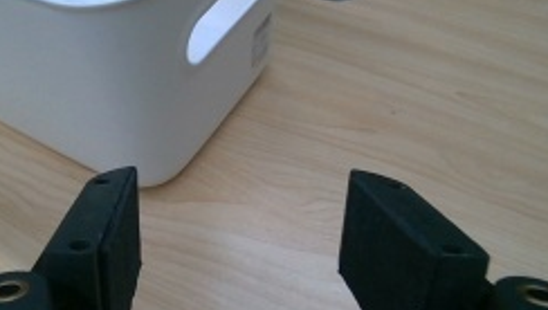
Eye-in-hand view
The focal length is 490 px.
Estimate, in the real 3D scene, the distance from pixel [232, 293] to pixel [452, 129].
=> 19.4 cm
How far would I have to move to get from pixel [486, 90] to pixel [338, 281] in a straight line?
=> 19.4 cm
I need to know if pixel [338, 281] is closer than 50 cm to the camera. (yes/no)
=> Yes
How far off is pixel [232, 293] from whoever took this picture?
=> 27.3 cm
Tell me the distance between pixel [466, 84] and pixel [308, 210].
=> 16.5 cm
